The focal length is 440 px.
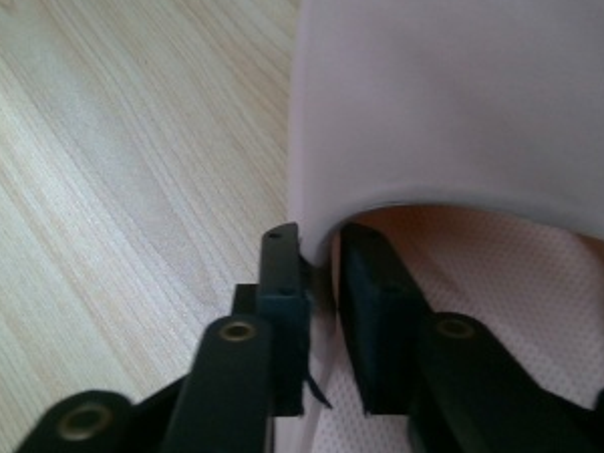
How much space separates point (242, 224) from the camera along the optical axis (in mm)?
153

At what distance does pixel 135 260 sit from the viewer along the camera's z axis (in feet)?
0.505

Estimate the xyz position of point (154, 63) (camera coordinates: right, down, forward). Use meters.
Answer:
(-0.056, -0.062, 0.162)

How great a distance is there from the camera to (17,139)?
0.530ft

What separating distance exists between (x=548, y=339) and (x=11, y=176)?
190mm

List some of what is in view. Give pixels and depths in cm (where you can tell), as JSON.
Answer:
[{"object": "broad smooth strap", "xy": [502, 97]}, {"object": "finely dotted footbed", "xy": [502, 278], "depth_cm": 13.4}]

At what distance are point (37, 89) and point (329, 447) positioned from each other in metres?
0.165

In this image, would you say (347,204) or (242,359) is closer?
(242,359)

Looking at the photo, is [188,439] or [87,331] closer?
[188,439]

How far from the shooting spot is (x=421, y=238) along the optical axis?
0.140 meters

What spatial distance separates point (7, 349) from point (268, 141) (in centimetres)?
12.0

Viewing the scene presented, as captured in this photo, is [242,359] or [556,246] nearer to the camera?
[242,359]

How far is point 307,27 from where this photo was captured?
0.144 metres

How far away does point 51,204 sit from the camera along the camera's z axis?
6.21 inches

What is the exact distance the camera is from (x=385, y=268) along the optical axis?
81mm

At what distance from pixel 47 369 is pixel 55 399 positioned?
1.1 centimetres

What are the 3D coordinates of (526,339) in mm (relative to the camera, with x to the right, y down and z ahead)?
(65, 33, 128)

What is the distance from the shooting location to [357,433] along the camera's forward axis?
0.405 ft
